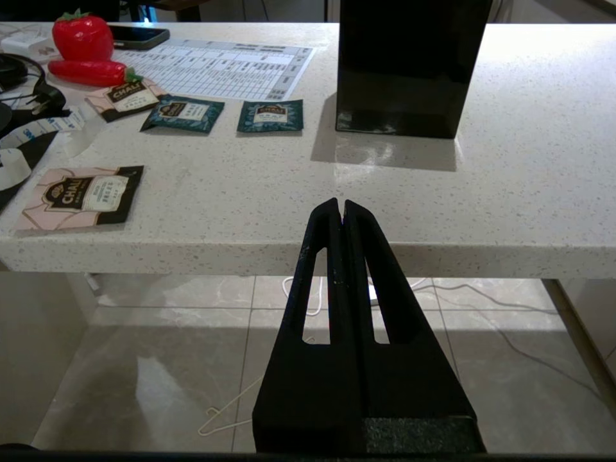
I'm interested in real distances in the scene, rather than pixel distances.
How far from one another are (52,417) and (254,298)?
652mm

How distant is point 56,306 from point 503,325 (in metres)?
1.341

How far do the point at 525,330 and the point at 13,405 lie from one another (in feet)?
4.744

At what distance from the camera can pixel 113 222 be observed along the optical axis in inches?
13.64

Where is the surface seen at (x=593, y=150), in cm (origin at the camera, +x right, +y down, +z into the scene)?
(31.0, -8.7, 45.3)

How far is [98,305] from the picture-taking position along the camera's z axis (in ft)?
4.498

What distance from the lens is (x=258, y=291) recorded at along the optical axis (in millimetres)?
1413

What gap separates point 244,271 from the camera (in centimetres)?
35.7

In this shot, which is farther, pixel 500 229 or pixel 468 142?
pixel 468 142

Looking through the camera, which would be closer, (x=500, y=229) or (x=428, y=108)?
(x=500, y=229)

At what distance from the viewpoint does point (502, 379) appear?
118.8 cm

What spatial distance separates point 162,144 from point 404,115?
266mm

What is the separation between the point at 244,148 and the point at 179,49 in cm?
35.6

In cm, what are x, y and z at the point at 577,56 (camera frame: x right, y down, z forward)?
(43.0, -28.0, 66.9)

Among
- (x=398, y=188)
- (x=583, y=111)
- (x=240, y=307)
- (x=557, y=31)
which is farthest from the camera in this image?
(x=240, y=307)

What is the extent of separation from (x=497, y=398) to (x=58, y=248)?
3.865ft

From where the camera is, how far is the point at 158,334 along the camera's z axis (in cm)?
129.5

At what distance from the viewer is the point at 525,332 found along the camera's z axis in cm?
129.9

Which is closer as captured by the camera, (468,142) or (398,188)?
(398,188)

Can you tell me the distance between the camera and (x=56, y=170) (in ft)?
1.316

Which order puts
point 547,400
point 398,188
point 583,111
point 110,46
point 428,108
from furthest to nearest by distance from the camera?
point 547,400 → point 110,46 → point 583,111 → point 428,108 → point 398,188

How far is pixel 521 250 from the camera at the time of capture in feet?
1.129

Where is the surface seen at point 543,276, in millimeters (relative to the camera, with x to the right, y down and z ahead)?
(203, 39, 361)
